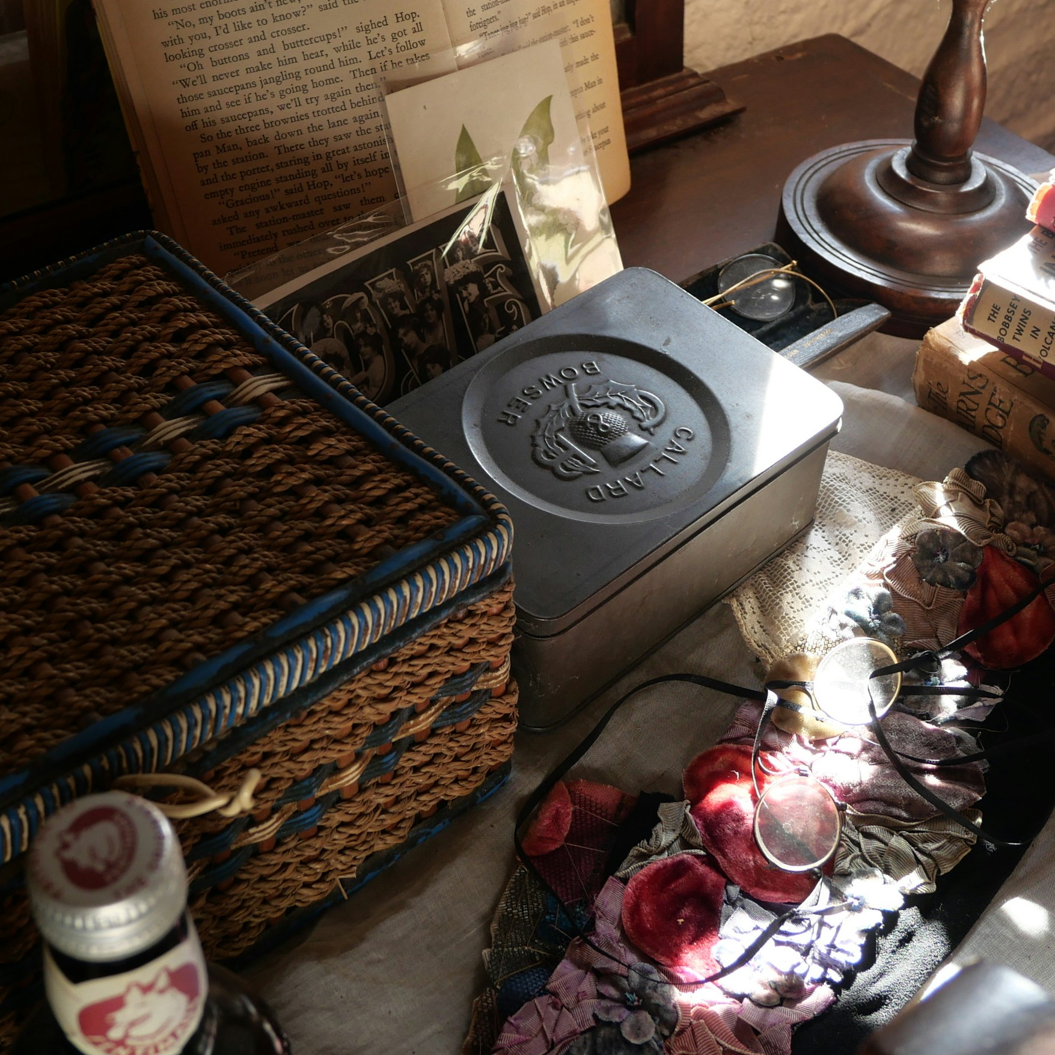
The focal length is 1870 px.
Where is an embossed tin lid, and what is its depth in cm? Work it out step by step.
Position in the image: (618, 434)
Edge pixels: (484, 481), (807, 374)
Span in the image = sqrt((807 - 484)**2 + (481 - 374)**2) = 340 px
Real span ~ 11.6 cm
Distance from the camera = focal length * real span / span in the image = 1870 * 11.6 / 340 = 63.8 cm
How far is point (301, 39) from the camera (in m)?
0.710
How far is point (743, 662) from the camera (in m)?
0.645
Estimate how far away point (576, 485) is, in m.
0.619
